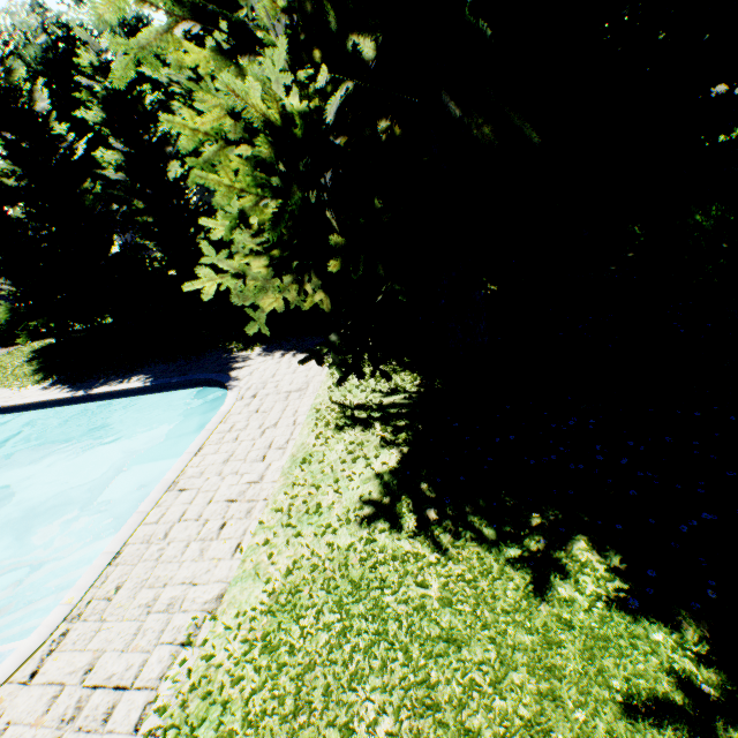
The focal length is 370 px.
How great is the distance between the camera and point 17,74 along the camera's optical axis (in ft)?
55.5

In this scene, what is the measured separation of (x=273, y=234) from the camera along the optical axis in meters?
3.97

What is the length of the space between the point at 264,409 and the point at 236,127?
6.08 meters

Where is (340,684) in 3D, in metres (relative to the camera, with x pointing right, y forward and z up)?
(-0.29, 3.82, -3.27)

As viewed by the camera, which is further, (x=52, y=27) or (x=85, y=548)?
(x=52, y=27)

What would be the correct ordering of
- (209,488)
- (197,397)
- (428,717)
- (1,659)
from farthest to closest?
(197,397), (209,488), (1,659), (428,717)

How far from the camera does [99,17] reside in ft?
15.6

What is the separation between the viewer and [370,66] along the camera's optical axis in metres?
5.65

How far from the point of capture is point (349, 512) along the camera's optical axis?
5863mm

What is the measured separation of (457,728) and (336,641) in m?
1.44

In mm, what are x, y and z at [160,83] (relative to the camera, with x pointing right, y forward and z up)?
(-18561, 32906, 25451)

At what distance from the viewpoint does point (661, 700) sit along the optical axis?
3.19 m

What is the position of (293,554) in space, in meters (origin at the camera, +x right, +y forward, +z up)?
(-1.10, 5.39, -2.71)

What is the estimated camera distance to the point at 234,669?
13.5ft

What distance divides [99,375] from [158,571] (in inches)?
481

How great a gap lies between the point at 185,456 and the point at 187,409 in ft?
17.7

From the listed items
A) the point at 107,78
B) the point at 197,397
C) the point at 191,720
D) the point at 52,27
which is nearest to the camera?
the point at 191,720

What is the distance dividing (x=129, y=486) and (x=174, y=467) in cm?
502

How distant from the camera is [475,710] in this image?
3.41 m

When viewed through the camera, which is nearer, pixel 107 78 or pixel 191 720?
pixel 191 720

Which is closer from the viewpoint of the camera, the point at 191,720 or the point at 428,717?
the point at 428,717

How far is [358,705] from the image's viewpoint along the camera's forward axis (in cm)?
367

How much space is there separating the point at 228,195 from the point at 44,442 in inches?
588
